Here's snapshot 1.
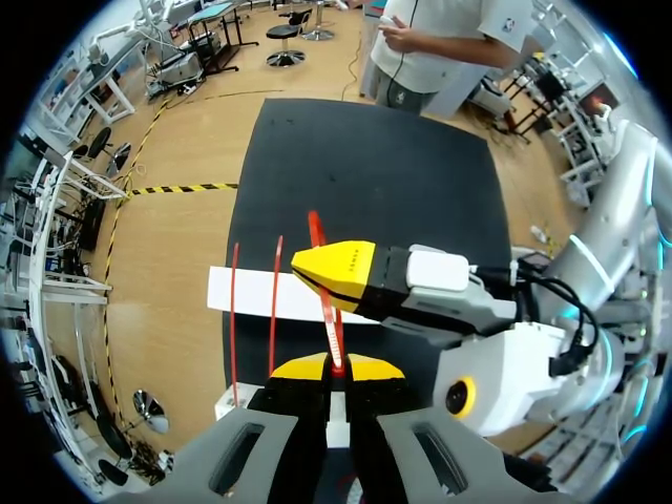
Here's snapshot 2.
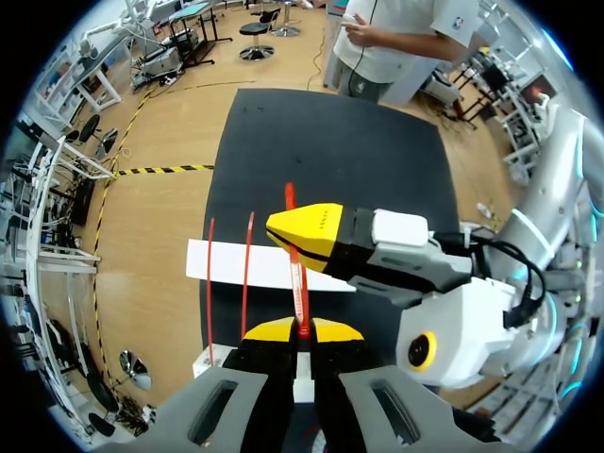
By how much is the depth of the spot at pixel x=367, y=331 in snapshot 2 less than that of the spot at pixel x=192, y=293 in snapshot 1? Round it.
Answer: 67 centimeters
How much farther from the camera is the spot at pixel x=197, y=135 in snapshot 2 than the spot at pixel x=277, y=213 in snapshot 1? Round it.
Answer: 80 centimeters
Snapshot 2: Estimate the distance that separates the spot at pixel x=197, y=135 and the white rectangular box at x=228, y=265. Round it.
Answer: 141 centimeters
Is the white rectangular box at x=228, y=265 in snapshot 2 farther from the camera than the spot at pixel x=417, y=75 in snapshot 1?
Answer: no
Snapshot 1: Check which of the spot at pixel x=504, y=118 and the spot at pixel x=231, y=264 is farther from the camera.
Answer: the spot at pixel x=504, y=118
